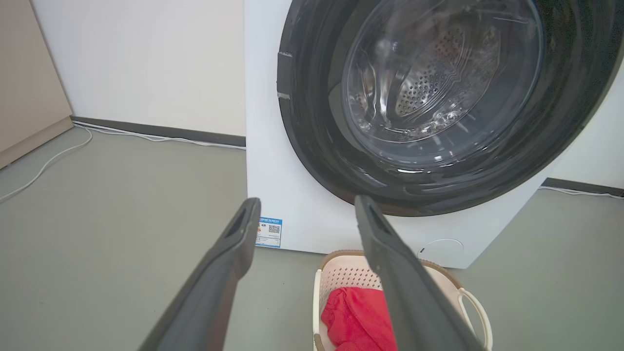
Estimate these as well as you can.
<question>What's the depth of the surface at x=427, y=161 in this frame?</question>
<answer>About 19 in</answer>
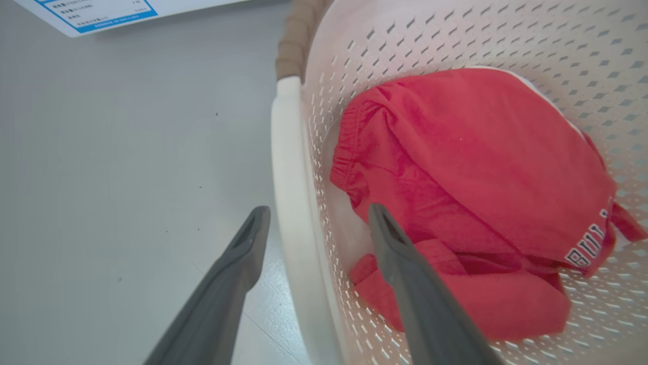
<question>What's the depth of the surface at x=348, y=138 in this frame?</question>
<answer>About 8 in</answer>
